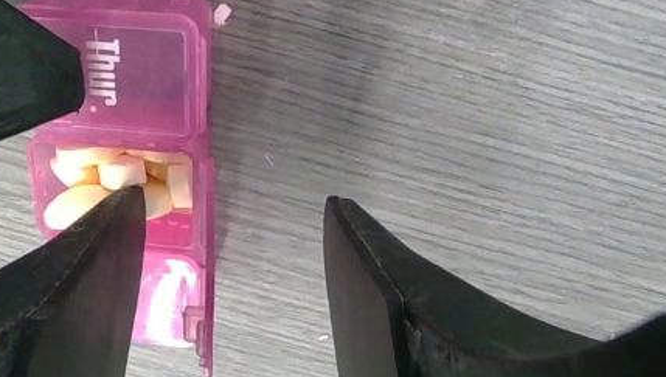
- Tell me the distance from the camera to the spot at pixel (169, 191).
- 14.6 cm.
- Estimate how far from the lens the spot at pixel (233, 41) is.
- 14.7 cm.
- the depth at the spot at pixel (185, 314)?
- 15.6 cm.
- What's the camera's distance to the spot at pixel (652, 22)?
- 14.6 cm.
